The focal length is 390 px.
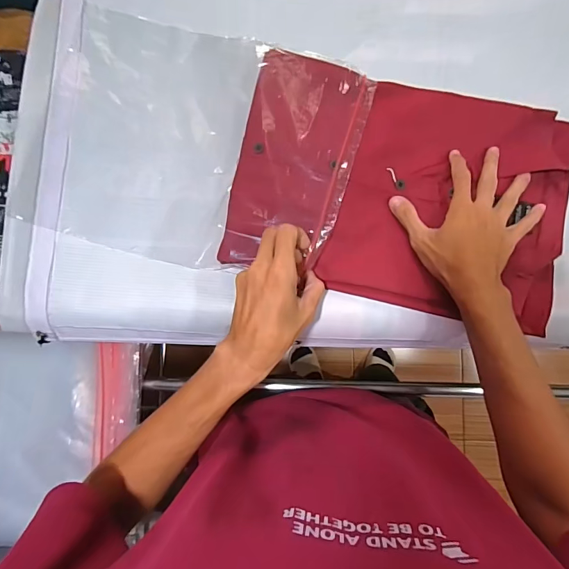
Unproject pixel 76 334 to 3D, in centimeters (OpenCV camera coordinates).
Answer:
(-25.6, 6.2, 49.1)

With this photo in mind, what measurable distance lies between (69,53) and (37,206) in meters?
0.199

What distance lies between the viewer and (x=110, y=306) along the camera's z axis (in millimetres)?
482

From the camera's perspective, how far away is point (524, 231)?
444 millimetres

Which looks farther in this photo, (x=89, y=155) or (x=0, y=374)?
(x=0, y=374)

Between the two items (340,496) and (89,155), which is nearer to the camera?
(340,496)

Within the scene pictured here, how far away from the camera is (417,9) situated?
490 mm

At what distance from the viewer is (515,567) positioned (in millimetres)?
221

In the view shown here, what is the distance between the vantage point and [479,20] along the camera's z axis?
0.475 m

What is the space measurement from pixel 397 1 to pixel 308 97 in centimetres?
17.4

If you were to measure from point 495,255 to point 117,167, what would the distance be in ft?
1.500

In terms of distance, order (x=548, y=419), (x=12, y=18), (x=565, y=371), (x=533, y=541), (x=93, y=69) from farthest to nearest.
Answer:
(x=565, y=371)
(x=12, y=18)
(x=93, y=69)
(x=548, y=419)
(x=533, y=541)

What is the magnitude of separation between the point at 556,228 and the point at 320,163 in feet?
0.917

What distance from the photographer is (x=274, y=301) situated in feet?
1.239

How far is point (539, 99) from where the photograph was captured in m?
0.480

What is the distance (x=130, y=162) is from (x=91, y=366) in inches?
11.07

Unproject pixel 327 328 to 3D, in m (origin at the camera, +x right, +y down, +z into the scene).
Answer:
(0.052, 0.053, 0.470)

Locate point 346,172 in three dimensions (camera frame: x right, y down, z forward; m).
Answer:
(0.070, -0.126, 0.446)

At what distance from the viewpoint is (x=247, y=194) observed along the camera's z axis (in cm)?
45.5

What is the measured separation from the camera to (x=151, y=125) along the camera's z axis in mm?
508

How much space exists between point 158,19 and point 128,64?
71 mm

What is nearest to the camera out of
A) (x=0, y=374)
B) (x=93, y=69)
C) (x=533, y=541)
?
(x=533, y=541)

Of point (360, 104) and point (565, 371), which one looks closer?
point (360, 104)
